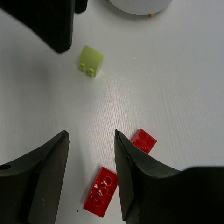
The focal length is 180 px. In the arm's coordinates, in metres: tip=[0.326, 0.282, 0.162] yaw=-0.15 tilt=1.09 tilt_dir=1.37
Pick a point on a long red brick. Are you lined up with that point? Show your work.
Long red brick: pixel (101, 191)
Where the gripper would land, going straight down: (86, 143)
Error right in the picture ≈ 0.023 m
Error up in the picture ≈ -0.069 m
Picture right, in the arm's axes = (cos(yaw), sin(yaw)) = (cos(-0.15), sin(-0.15)) = (0.989, -0.149)
Picture up, in the arm's axes = (-sin(yaw), cos(yaw)) = (0.149, 0.989)
Move = error right * picture right + error up * picture up = 0.023 * (0.989, -0.149) + (-0.069) * (0.149, 0.989) = (0.012, -0.072) m
New position = tip + move = (0.326, 0.282) + (0.012, -0.072) = (0.338, 0.210) m
Distance to move = sqrt(0.012^2 + (-0.072)^2) = 0.073 m
Lined up (within 0.02 m)? 0.073 >= 0.02, so no
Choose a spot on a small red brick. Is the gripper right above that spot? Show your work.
Small red brick: pixel (143, 141)
Where the gripper would land, going straight down: (86, 143)
Error right in the picture ≈ 0.089 m
Error up in the picture ≈ 0.003 m
Picture right, in the arm's axes = (cos(yaw), sin(yaw)) = (cos(-0.15), sin(-0.15)) = (0.989, -0.149)
Picture up, in the arm's axes = (-sin(yaw), cos(yaw)) = (0.149, 0.989)
Move = error right * picture right + error up * picture up = 0.089 * (0.989, -0.149) + 0.003 * (0.149, 0.989) = (0.088, -0.010) m
New position = tip + move = (0.326, 0.282) + (0.088, -0.010) = (0.414, 0.272) m
Distance to move = sqrt(0.088^2 + (-0.010)^2) = 0.089 m
Lined up (within 0.02 m)? 0.089 >= 0.02, so no
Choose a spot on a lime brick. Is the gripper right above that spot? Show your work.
Lime brick: pixel (91, 60)
Where the gripper would land, going straight down: (86, 143)
Error right in the picture ≈ 0.003 m
Error up in the picture ≈ 0.119 m
Picture right, in the arm's axes = (cos(yaw), sin(yaw)) = (cos(-0.15), sin(-0.15)) = (0.989, -0.149)
Picture up, in the arm's axes = (-sin(yaw), cos(yaw)) = (0.149, 0.989)
Move = error right * picture right + error up * picture up = 0.003 * (0.989, -0.149) + 0.119 * (0.149, 0.989) = (0.021, 0.117) m
New position = tip + move = (0.326, 0.282) + (0.021, 0.117) = (0.347, 0.399) m
Distance to move = sqrt(0.021^2 + 0.117^2) = 0.119 m
Lined up (within 0.02 m)? 0.119 >= 0.02, so no
